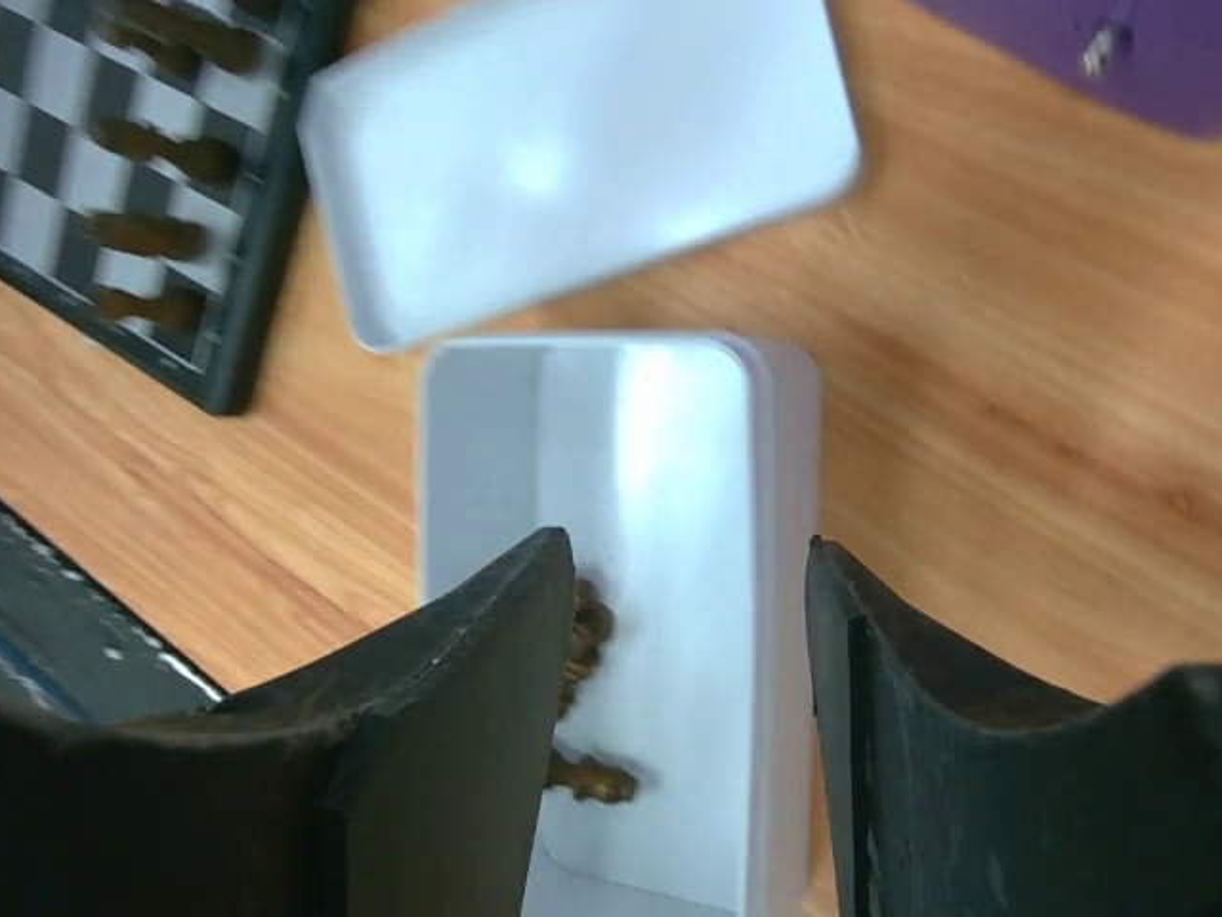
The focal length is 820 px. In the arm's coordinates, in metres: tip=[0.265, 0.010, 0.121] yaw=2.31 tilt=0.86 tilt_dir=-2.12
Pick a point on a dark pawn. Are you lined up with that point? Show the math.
Dark pawn: pixel (161, 237)
Spot straight below the gripper: (782, 504)
Error right in the image ≈ -0.236 m
Error up in the image ≈ 0.091 m
Image right, in the arm's axes = (cos(yaw), sin(yaw)) = (cos(2.31), sin(2.31)) = (-0.674, 0.739)
Image up, in the arm's axes = (-sin(yaw), cos(yaw)) = (-0.739, -0.674)
Move = error right × image right + error up × image up = -0.236 × (-0.674, 0.739) + 0.091 × (-0.739, -0.674) = (0.092, -0.236) m
Target = tip + move = (0.265, 0.010) + (0.092, -0.236) = (0.357, -0.226) m
Distance to move = √(0.092² + (-0.236)²) = 0.253 m
Lined up (within 0.02 m)? 0.253 ≥ 0.02, so no
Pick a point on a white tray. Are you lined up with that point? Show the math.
White tray: pixel (554, 138)
Spot straight below the gripper: (782, 504)
Error right in the image ≈ -0.085 m
Error up in the image ≈ 0.115 m
Image right, in the arm's axes = (cos(yaw), sin(yaw)) = (cos(2.31), sin(2.31)) = (-0.674, 0.739)
Image up, in the arm's axes = (-sin(yaw), cos(yaw)) = (-0.739, -0.674)
Move = error right × image right + error up × image up = -0.085 × (-0.674, 0.739) + 0.115 × (-0.739, -0.674) = (-0.028, -0.140) m
Target = tip + move = (0.265, 0.010) + (-0.028, -0.140) = (0.237, -0.130) m
Distance to move = √((-0.028)² + (-0.140)²) = 0.143 m
Lined up (within 0.02 m)? 0.143 ≥ 0.02, so no
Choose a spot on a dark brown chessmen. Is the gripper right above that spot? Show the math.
Dark brown chessmen: pixel (205, 157)
Spot straight below the gripper: (782, 504)
Error right in the image ≈ -0.220 m
Error up in the image ≈ 0.119 m
Image right, in the arm's axes = (cos(yaw), sin(yaw)) = (cos(2.31), sin(2.31)) = (-0.674, 0.739)
Image up, in the arm's axes = (-sin(yaw), cos(yaw)) = (-0.739, -0.674)
Move = error right × image right + error up × image up = -0.220 × (-0.674, 0.739) + 0.119 × (-0.739, -0.674) = (0.060, -0.243) m
Target = tip + move = (0.265, 0.010) + (0.060, -0.243) = (0.325, -0.233) m
Distance to move = √(0.060² + (-0.243)²) = 0.250 m
Lined up (within 0.02 m)? 0.250 ≥ 0.02, so no
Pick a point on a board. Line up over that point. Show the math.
Board: pixel (25, 75)
Spot straight below the gripper: (782, 504)
Error right in the image ≈ -0.327 m
Error up in the image ≈ 0.167 m
Image right, in the arm's axes = (cos(yaw), sin(yaw)) = (cos(2.31), sin(2.31)) = (-0.674, 0.739)
Image up, in the arm's axes = (-sin(yaw), cos(yaw)) = (-0.739, -0.674)
Move = error right × image right + error up × image up = -0.327 × (-0.674, 0.739) + 0.167 × (-0.739, -0.674) = (0.097, -0.354) m
Target = tip + move = (0.265, 0.010) + (0.097, -0.354) = (0.362, -0.344) m
Distance to move = √(0.097² + (-0.354)²) = 0.367 m
Lined up before moving (within 0.02 m)? 0.367 ≥ 0.02, so no
